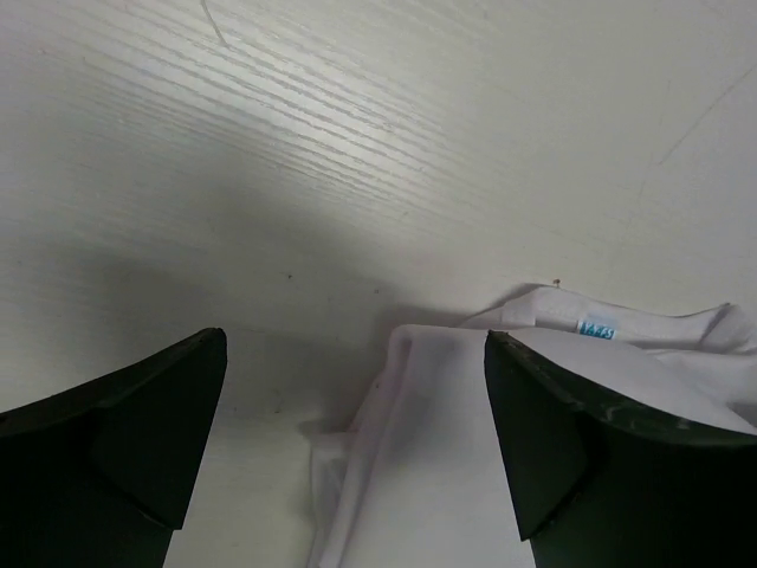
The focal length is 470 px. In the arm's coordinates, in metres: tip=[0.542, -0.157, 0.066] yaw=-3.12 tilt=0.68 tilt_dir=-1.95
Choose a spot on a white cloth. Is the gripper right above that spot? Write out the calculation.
White cloth: pixel (411, 491)
Spot straight below the gripper: (323, 300)
Gap right in the picture ≈ 0.025 m
Gap up in the picture ≈ -0.068 m
Picture right, in the arm's axes = (cos(yaw), sin(yaw)) = (cos(-3.12), sin(-3.12)) = (-1.000, -0.022)
Picture up, in the arm's axes = (-sin(yaw), cos(yaw)) = (0.022, -1.000)
Move = gap right · picture right + gap up · picture up = 0.025 · (-1.000, -0.022) + (-0.068) · (0.022, -1.000) = (-0.026, 0.067) m
Target = tip + move = (0.542, -0.157) + (-0.026, 0.067) = (0.516, -0.090) m
Length of the move = √((-0.026)² + 0.067²) = 0.072 m
Lined up (within 0.02 m)? 0.072 ≥ 0.02, so no
